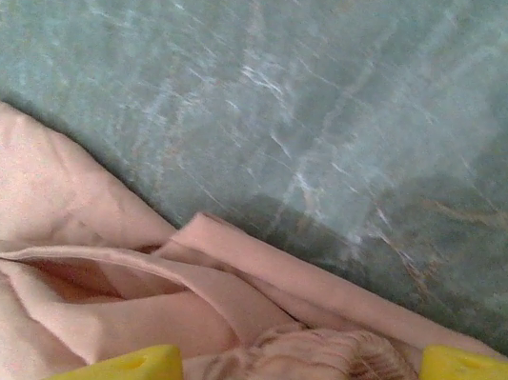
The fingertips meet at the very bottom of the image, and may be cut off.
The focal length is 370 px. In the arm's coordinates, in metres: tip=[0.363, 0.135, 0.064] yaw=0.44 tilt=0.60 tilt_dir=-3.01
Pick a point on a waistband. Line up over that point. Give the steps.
Waistband: at (315, 373)
Where the gripper would land: (336, 328)
Error right in the image ≈ 0.000 m
Error up in the image ≈ -0.008 m
Image right, in the arm's axes = (cos(yaw), sin(yaw)) = (cos(0.44), sin(0.44)) = (0.905, 0.426)
Image up, in the arm's axes = (-sin(yaw), cos(yaw)) = (-0.426, 0.905)
Move = error right × image right + error up × image up = 0.000 × (0.905, 0.426) + (-0.008) × (-0.426, 0.905) = (0.003, -0.007) m
Goal = tip + move = (0.363, 0.135) + (0.003, -0.007) = (0.366, 0.128) m
Distance to move = √(0.003² + (-0.007)²) = 0.008 m
Lined up before the move (within 0.02 m)? 0.008 < 0.02, so yes
